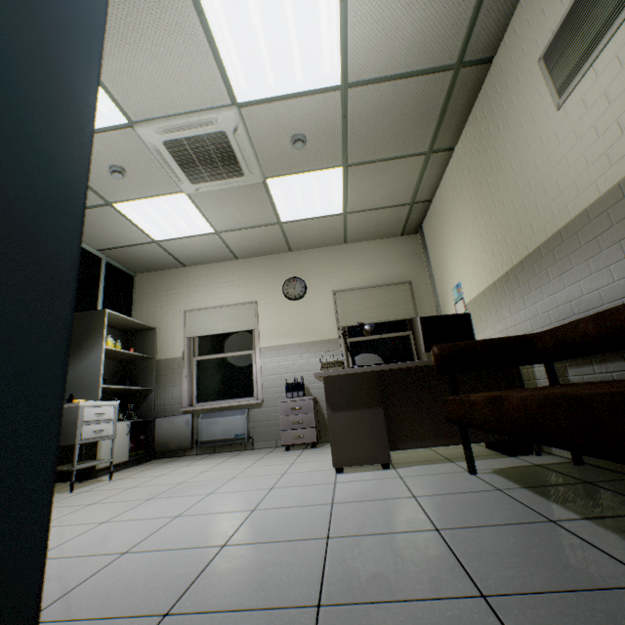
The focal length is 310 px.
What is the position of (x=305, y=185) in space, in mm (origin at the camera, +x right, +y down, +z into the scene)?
(-94, -1638, 4016)

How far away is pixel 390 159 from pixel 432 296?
241cm

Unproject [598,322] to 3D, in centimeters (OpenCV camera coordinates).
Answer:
(165, 6, 180)

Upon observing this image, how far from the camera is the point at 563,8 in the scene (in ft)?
6.34

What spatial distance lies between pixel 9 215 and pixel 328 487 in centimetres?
244

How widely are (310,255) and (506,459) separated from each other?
4.19m

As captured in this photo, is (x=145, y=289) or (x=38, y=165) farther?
(x=145, y=289)

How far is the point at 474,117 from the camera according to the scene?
3.16 meters

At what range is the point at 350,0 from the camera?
7.22 feet

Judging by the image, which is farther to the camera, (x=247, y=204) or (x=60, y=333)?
(x=247, y=204)

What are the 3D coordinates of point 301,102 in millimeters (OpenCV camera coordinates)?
(-104, -1956, 2904)

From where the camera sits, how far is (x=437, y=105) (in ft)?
10.2

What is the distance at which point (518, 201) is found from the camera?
2.62 m

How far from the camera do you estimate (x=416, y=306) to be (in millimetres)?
5246

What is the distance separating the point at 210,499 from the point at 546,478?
2293 millimetres

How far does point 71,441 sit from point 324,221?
4.18m

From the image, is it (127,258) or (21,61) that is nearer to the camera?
(21,61)

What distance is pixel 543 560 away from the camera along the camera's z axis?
43.1 inches

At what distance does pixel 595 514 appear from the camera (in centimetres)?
141

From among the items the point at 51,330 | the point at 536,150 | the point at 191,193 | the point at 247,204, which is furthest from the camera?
the point at 247,204

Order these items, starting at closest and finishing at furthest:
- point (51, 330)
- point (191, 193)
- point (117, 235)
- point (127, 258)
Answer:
point (51, 330) < point (191, 193) < point (117, 235) < point (127, 258)

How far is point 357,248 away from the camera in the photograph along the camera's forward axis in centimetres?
563

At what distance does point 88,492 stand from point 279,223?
3961 millimetres
